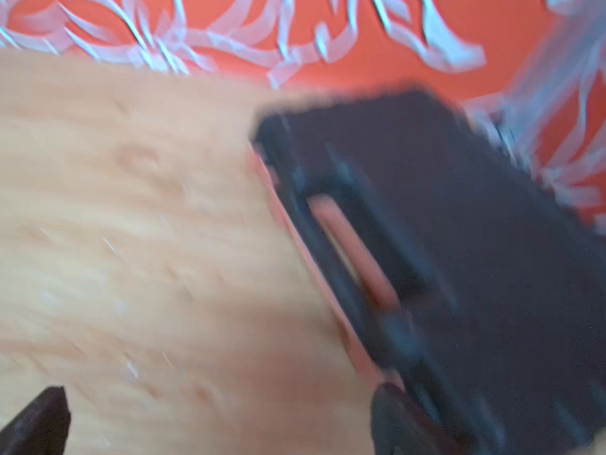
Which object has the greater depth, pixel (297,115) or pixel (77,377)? Pixel (297,115).
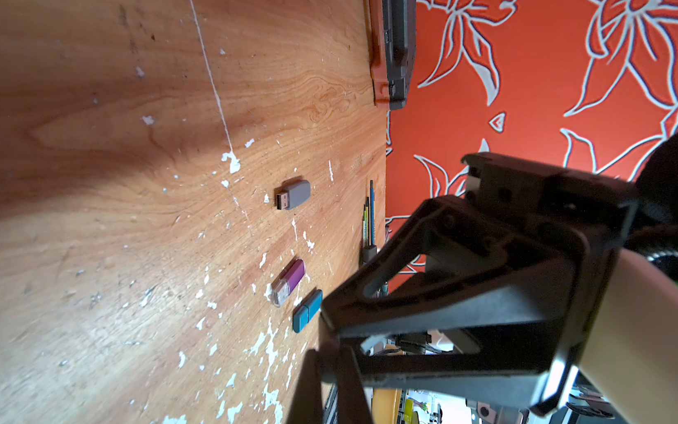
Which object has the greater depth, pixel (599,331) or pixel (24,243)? Pixel (599,331).
